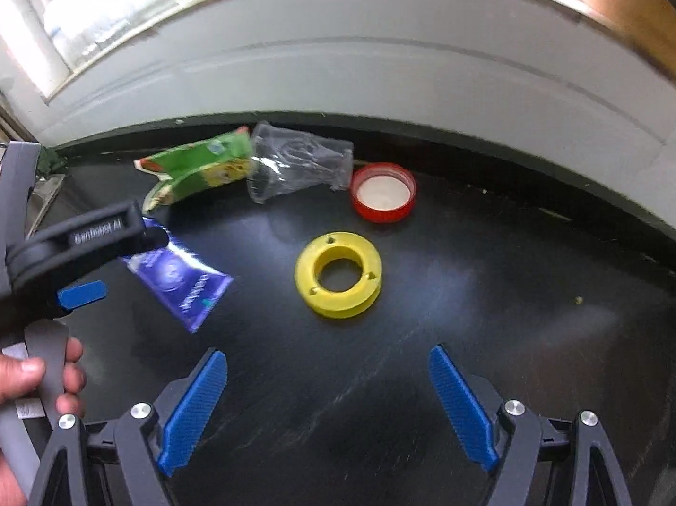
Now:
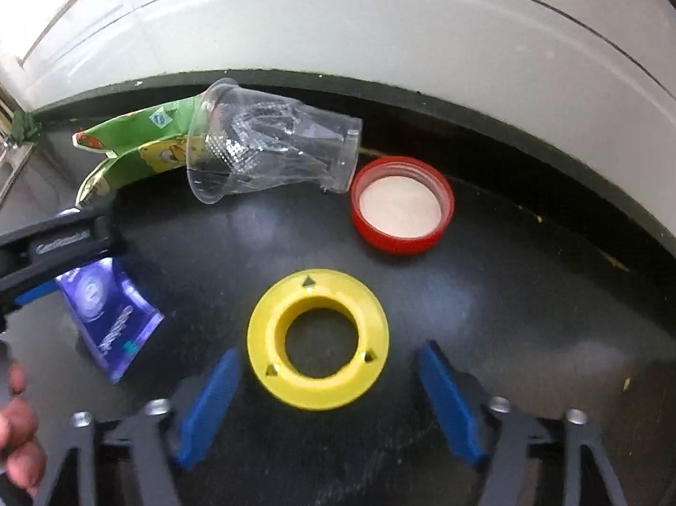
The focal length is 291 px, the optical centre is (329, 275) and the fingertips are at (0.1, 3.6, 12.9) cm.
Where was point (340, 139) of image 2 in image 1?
[340, 156]
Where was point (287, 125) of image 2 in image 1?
[308, 149]
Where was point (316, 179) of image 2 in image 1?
[328, 181]
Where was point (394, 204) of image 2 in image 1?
[380, 192]
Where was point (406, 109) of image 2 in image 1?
[384, 132]
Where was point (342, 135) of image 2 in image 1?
[341, 153]
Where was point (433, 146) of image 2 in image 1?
[402, 153]
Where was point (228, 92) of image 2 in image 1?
[265, 130]
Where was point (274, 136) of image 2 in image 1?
[300, 157]
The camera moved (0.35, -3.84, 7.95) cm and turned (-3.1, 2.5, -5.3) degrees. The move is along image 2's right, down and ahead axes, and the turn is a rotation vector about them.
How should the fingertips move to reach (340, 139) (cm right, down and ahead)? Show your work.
Same point in image 1: (340, 156)
Lens distortion: small
Corrected for the turn = (340, 156) rotated by (3.1, -2.5, 5.3) degrees = (339, 138)
Disparity in x = 339 - 340 = -1 px, too small to triangulate
Depth ≈ 11.7 cm
Right of the camera ≈ 0.5 cm
Down from the camera ≈ -5.9 cm
Offset = (right, down, depth) - fingertips = (0.5, -5.9, 11.7) - (0.1, 3.6, 12.9) = (0.4, -9.5, -1.2) cm
If I closed now, would that point be between the fingertips? no
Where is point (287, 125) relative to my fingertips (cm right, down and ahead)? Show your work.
Same point in image 1: (308, 149)
Lens distortion: too large to triangulate
Depth ≈ 11.4 cm
Right of the camera ≈ -1.8 cm
Down from the camera ≈ -6.5 cm
Offset = (right, down, depth) - fingertips = (-1.8, -6.5, 11.4) - (0.1, 3.6, 12.9) = (-1.9, -10.1, -1.5) cm
If I closed now, would that point be between the fingertips? no
